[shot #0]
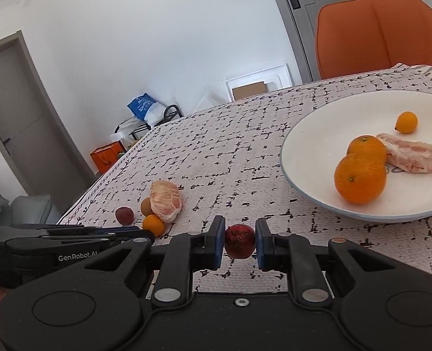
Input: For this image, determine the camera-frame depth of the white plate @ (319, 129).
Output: 0.258 m
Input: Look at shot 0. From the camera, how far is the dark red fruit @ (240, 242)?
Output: 0.120 m
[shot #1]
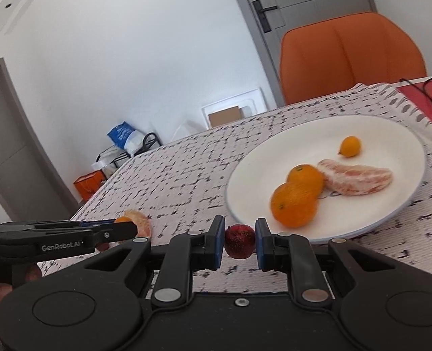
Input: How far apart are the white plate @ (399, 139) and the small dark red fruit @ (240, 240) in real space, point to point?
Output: 0.209 m
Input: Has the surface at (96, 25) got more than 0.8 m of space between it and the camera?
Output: yes
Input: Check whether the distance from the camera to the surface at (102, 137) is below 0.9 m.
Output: no
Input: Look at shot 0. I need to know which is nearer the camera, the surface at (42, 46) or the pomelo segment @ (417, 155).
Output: the pomelo segment @ (417, 155)
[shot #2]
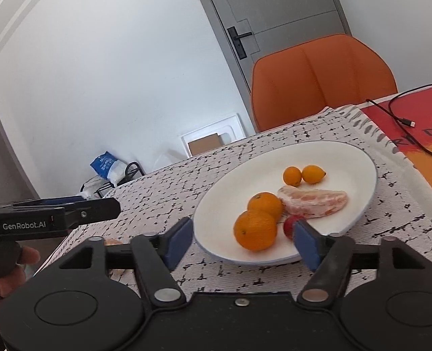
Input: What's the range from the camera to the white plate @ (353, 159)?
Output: 0.251 m
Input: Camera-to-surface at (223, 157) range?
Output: 0.515 m
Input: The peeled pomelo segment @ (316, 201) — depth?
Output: 0.234 m
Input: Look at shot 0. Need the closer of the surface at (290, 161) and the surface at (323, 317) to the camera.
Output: the surface at (323, 317)
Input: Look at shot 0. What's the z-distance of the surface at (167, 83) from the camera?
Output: 1.911 m
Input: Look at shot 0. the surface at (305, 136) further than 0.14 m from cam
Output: yes
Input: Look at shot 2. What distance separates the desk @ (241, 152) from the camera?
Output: 0.492 m
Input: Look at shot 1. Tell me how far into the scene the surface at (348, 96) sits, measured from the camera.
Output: 0.420 m
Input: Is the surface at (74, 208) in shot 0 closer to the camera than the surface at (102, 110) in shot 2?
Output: yes
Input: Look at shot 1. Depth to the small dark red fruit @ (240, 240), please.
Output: 0.121 m
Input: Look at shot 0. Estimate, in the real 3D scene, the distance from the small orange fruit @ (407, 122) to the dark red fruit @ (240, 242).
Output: 0.222 m
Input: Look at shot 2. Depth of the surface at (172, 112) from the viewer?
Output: 1.827 m
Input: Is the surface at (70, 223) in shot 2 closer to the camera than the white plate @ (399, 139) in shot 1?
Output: yes
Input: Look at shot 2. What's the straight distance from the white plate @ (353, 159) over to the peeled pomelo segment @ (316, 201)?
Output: 0.072 m
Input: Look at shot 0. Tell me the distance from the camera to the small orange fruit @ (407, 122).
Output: 0.203 m
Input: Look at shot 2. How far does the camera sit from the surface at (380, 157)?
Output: 0.273 m
